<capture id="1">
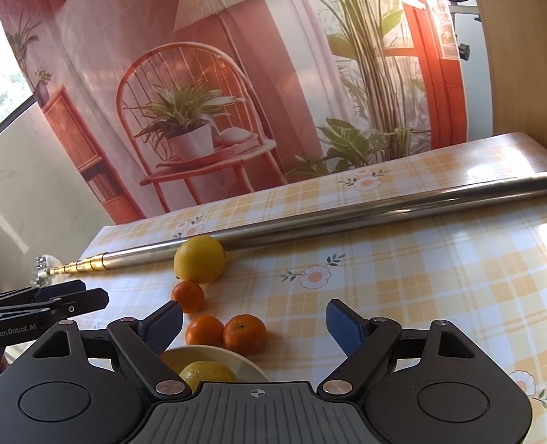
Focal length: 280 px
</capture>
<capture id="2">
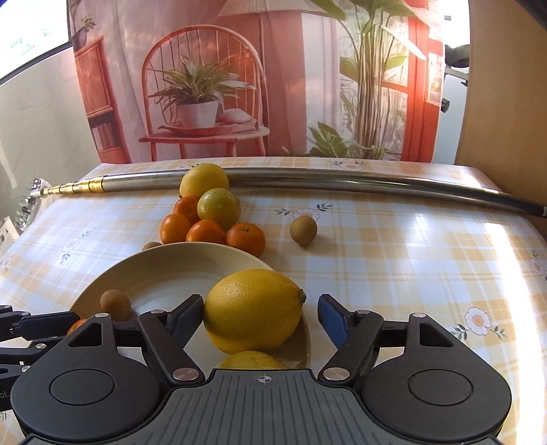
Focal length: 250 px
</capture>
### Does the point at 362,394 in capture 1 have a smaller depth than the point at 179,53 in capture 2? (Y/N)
Y.

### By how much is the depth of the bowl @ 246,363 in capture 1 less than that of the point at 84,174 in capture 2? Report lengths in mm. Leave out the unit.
871

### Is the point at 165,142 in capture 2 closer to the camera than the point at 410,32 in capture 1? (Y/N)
N.

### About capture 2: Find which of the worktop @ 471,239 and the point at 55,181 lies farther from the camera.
point at 55,181

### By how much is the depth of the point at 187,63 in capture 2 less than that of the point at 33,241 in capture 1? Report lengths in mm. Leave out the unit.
422

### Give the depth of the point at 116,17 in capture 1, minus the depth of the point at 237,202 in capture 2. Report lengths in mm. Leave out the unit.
237

